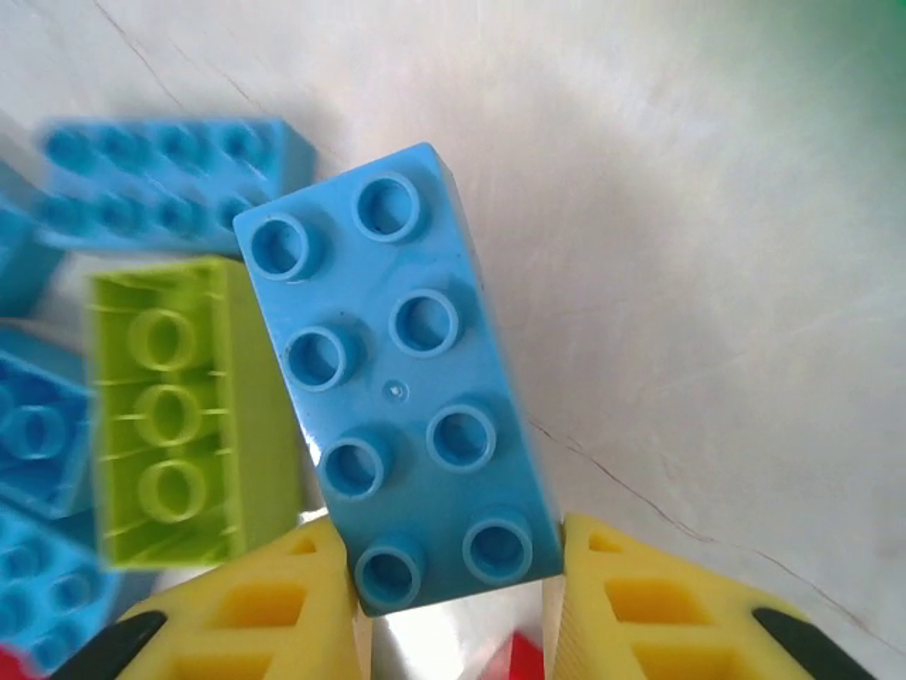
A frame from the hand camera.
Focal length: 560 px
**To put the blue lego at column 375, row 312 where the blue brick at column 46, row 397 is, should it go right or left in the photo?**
left

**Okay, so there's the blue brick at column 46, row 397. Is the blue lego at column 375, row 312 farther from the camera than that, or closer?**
closer

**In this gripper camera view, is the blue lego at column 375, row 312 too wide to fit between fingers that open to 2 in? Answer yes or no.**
no

